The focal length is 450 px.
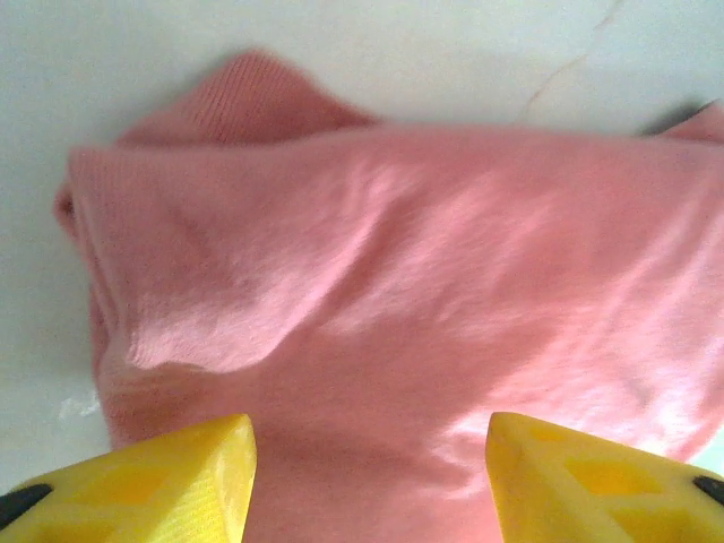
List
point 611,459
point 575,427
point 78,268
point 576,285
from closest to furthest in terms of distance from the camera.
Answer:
point 611,459 < point 78,268 < point 576,285 < point 575,427

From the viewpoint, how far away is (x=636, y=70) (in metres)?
0.156

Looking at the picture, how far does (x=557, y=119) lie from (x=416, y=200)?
8.6 cm

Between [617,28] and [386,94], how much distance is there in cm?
9.1

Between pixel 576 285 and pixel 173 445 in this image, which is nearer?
pixel 173 445

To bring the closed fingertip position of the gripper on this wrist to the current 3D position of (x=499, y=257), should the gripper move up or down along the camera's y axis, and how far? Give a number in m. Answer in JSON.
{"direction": "up", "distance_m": 0.038}

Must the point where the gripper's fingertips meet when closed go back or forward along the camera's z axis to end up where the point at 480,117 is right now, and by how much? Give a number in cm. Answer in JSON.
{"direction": "forward", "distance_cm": 3.6}

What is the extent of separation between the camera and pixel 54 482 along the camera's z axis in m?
0.065

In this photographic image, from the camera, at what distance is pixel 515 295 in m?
0.111

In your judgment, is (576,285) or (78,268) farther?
(576,285)

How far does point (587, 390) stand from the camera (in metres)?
0.143

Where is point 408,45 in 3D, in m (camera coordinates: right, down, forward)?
(0.012, -0.057, 0.111)

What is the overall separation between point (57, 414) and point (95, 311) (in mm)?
29

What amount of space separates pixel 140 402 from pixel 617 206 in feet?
0.413

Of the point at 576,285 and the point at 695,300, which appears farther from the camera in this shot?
the point at 695,300

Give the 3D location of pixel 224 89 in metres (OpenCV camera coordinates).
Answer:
(-0.028, -0.037, 0.090)

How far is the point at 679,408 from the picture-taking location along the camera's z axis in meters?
0.180

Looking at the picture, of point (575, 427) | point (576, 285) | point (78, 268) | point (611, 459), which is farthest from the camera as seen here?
point (575, 427)

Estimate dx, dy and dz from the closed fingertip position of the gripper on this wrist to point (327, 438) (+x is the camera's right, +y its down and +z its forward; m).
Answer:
(-0.010, 0.007, 0.018)

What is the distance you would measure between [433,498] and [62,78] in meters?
0.137

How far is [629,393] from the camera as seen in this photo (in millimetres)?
157

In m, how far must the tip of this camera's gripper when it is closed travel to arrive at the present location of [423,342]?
0.026

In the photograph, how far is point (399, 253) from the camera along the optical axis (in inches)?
3.65

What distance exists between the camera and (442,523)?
135mm

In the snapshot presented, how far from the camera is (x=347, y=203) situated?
0.079 metres

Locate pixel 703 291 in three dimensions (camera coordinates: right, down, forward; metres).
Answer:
(0.117, 0.007, 0.152)

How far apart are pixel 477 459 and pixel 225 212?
10.7 cm
